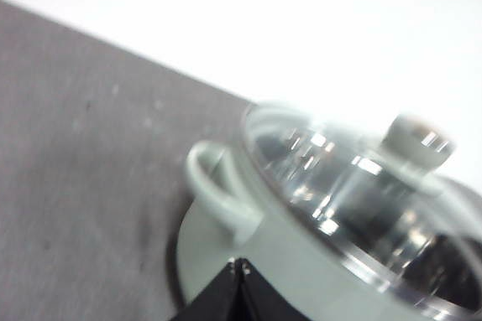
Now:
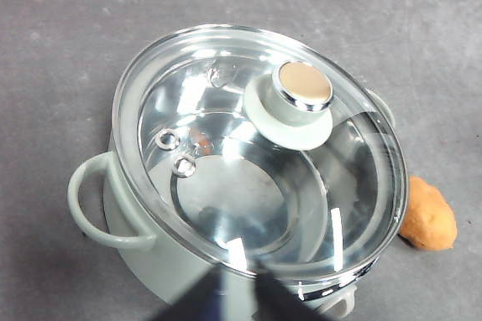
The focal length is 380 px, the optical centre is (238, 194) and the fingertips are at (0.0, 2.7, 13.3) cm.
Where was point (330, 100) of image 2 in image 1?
[446, 146]
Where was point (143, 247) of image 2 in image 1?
[241, 229]
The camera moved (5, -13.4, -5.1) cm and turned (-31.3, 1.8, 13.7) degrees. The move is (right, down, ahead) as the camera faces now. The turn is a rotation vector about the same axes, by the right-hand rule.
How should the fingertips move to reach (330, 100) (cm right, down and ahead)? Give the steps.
Match in image 1: (446, 146)
Lens distortion: small
With the camera's turn undone = (446, 146) rotated by (31.3, -1.8, -13.7) degrees = (441, -172)
Disparity in y = -172 - 100 = -272 px
Pixels from centre = -172 - 194 = -366 px
Depth = (focal length * move down - pixels from centre * move ahead) / disparity = (380 * (-13.4) - (-366) * (-5.1)) / (-272) = (-5092 - 1866.6) / (-272) = -6958.6 / (-272) = 25.6 cm
Right of the camera = (x - centre x) * depth / focal length = (330 - 238) * 25.6 / 380 = 6.2 cm
Down from the camera = (y - centre y) * depth / focal length = (100 - 194) * 25.6 / 380 = -6.3 cm
From the fingertips = (right, down, depth) - fingertips = (6.2, -6.3, 25.6) - (0.0, 2.7, 13.3) = (6.2, -9.0, 12.3) cm
Would closing now pinch that exact spot? no
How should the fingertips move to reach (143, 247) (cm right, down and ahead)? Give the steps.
Match in image 1: (241, 229)
Lens distortion: small
With the camera's turn undone = (241, 229) rotated by (31.3, -1.8, -13.7) degrees = (210, 10)
Disparity in y = 10 - 247 = -237 px
Pixels from centre = 10 - 194 = -184 px
Depth = (focal length * move down - pixels from centre * move ahead) / disparity = (380 * (-13.4) - (-184) * (-5.1)) / (-237) = (-5092 - 938.4) / (-237) = -6030.4 / (-237) = 25.4 cm
Right of the camera = (x - centre x) * depth / focal length = (143 - 238) * 25.4 / 380 = -6.3 cm
Down from the camera = (y - centre y) * depth / focal length = (247 - 194) * 25.4 / 380 = 3.5 cm
From the fingertips = (right, down, depth) - fingertips = (-6.3, 3.5, 25.4) - (0.0, 2.7, 13.3) = (-6.3, 0.8, 12.1) cm
Would closing now pinch that exact spot? no
